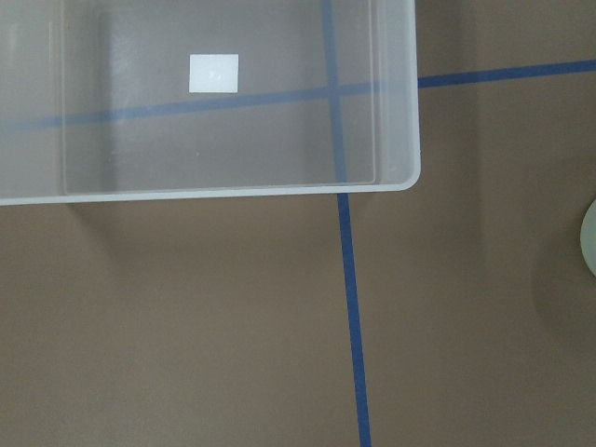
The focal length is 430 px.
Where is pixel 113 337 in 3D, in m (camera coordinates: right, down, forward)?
(-0.171, 0.103, 0.400)

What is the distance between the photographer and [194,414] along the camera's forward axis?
396 mm

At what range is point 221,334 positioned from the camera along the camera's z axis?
39.6 cm

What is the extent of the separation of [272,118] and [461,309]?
243 mm

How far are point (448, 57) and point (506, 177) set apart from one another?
121mm

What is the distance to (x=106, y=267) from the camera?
1.315ft

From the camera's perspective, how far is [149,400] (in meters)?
0.40

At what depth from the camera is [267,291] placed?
1.297 feet

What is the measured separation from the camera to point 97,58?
0.40 meters

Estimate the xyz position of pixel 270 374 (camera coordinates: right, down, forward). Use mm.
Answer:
(-25, 135, 394)

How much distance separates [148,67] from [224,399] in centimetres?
31.4

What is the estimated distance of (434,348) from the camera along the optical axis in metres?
0.39

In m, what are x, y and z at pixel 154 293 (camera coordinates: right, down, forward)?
(-0.133, 0.062, 0.399)

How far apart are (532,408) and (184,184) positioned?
0.37 m

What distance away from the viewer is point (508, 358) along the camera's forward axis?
15.23 inches

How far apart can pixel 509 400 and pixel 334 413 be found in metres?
0.16

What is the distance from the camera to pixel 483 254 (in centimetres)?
38.9

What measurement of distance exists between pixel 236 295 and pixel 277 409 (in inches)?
4.31
